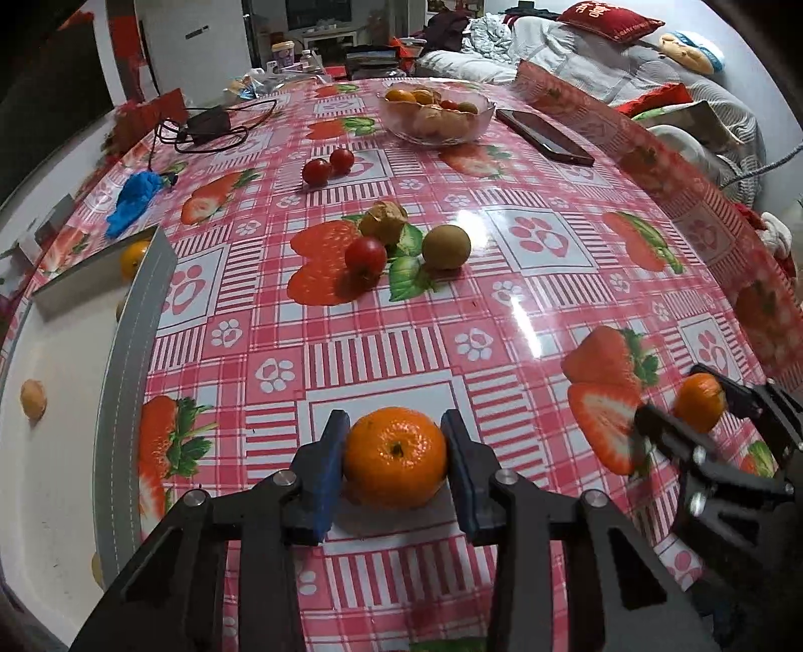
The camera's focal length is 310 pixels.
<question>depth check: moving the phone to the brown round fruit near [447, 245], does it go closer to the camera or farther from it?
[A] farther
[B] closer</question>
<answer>B</answer>
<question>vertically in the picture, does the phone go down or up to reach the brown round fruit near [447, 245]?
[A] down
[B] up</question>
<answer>A</answer>
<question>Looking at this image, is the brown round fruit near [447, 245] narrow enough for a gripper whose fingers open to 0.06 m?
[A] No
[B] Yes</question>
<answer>B</answer>
